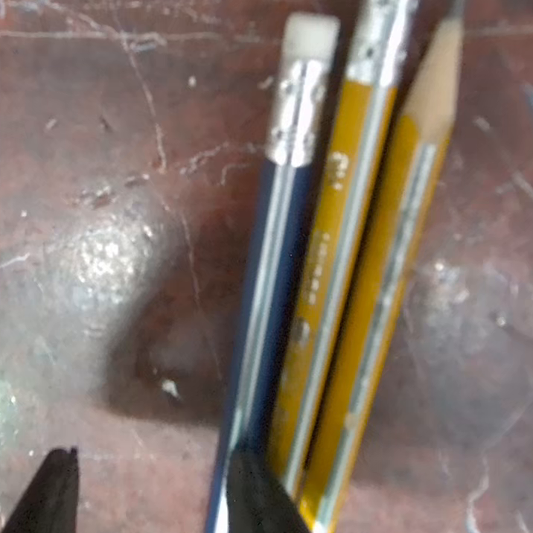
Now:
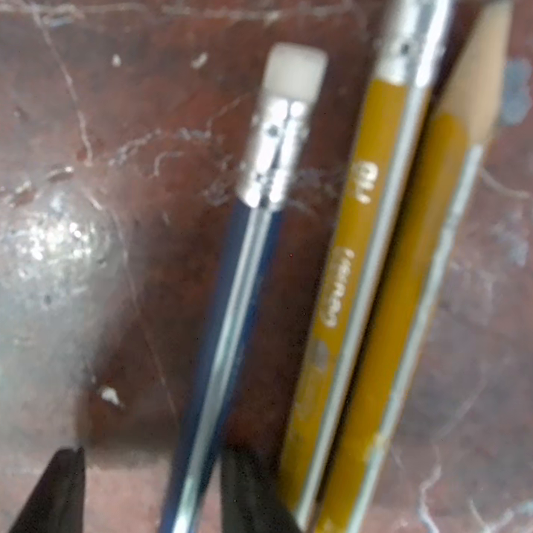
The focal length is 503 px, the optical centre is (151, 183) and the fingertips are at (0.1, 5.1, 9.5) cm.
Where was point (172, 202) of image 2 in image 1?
[236, 208]
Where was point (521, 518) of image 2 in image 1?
out of view
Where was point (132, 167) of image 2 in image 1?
[201, 176]
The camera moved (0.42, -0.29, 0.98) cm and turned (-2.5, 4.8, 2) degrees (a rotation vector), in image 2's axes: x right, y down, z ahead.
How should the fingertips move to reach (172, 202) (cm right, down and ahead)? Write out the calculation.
In image 1: (236, 208)
Lens distortion: small
Corrected for the turn = (236, 208) rotated by (2.5, -4.8, -2) degrees = (194, 184)
Parallax in x = 194 - 172 = 22 px
Pixels from centre = 194 - 151 = 43 px
Depth = (focal length * move right - pixels from centre * move ahead) / parallax = (503 * 0.42 - 43 * 0.98) / 22 = (211.26 - 42.14) / 22 = 169.12 / 22 = 7.7 cm
Right of the camera = (x - centre x) * depth / focal length = (172 - 151) * 7.7 / 503 = 0.3 cm
Down from the camera = (y - centre y) * depth / focal length = (202 - 183) * 7.7 / 503 = 0.3 cm
Offset = (right, down, depth) - fingertips = (0.3, 0.3, 7.7) - (0.1, 5.1, 9.5) = (0.2, -4.8, -1.8) cm
If I closed now, would that point be between the fingertips? no
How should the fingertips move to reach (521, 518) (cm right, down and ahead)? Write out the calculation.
In image 1: out of view, so can't triangulate
Depth by eye: about 9.0 cm
Right of the camera: about 6.6 cm
Down from the camera: about 5.6 cm
Offset = (right, down, depth) - fingertips = (6.6, 5.6, 9.0) - (0.1, 5.1, 9.5) = (6.5, 0.5, -0.5) cm
If I closed now, would that point be between the fingertips? no
